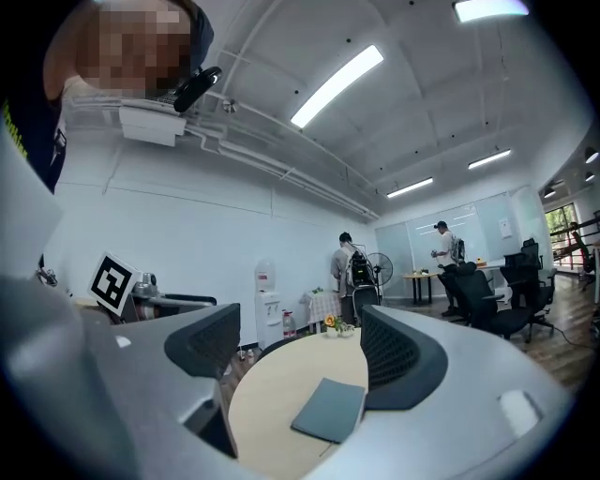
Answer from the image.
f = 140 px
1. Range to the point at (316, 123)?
2228 millimeters or so.
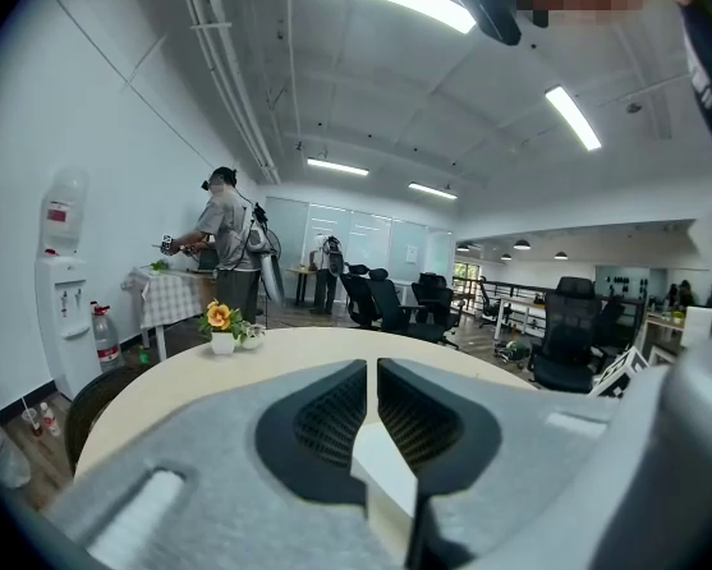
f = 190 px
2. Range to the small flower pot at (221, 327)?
445 millimeters or so.
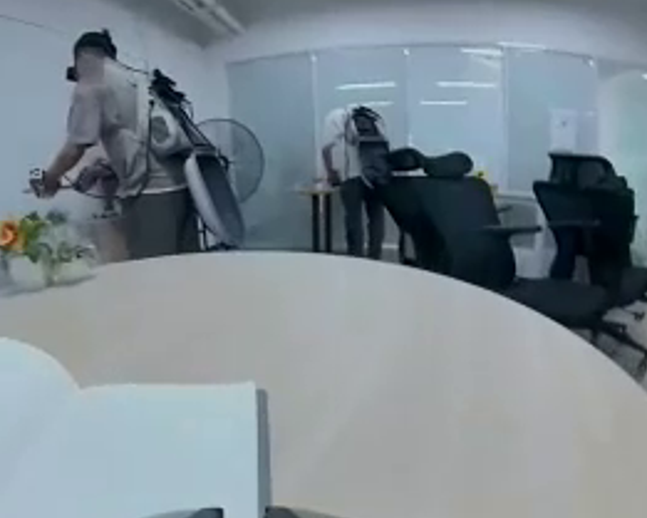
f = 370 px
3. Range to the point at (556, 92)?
3986 millimeters or so.
